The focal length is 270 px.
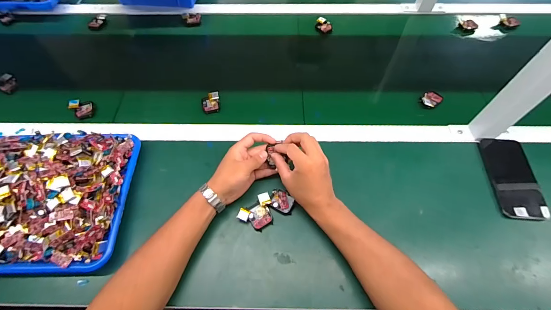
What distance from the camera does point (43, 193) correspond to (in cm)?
42.3

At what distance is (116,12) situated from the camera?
2.573 ft

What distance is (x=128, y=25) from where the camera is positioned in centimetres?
79.7

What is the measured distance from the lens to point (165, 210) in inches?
19.56

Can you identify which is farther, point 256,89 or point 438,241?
point 256,89

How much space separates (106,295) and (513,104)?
26.77 inches

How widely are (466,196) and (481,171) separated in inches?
2.53

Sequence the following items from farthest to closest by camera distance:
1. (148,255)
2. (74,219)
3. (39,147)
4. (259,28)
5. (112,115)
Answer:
(259,28), (112,115), (39,147), (74,219), (148,255)

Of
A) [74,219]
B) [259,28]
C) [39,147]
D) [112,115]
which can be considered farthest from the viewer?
[259,28]

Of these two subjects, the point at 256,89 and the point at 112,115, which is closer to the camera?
the point at 112,115

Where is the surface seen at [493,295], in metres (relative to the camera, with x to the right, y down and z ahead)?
(0.323, 0.208, 0.405)

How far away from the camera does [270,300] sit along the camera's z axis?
16.12 inches

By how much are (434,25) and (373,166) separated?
0.532m

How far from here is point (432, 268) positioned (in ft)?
1.410

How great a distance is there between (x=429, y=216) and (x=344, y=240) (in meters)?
0.177

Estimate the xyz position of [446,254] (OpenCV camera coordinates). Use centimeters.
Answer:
(27.6, 16.1, 44.3)

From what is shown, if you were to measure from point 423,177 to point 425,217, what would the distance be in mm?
74

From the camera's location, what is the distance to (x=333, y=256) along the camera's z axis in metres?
0.441

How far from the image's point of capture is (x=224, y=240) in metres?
0.452

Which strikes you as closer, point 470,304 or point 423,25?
point 470,304

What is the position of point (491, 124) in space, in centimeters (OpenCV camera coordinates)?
(39.7, -5.6, 50.3)

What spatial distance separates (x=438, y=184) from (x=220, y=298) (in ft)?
1.368

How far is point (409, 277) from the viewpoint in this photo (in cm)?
35.9
